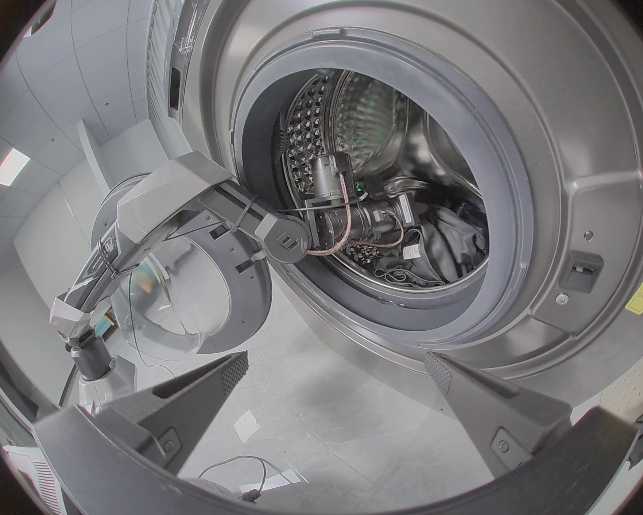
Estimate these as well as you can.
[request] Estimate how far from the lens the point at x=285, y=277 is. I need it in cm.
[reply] About 39.0cm.
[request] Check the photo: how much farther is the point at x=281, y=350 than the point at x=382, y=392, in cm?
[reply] It's 25.4cm farther away.
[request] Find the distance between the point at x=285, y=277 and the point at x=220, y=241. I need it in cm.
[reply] Around 14.9cm.
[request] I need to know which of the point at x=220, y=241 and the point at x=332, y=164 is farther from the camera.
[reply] The point at x=220, y=241, it's more distant.
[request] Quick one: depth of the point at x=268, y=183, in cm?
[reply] 27.2cm, roughly.
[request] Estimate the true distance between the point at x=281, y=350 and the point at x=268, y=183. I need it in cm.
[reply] My estimate is 62.1cm.
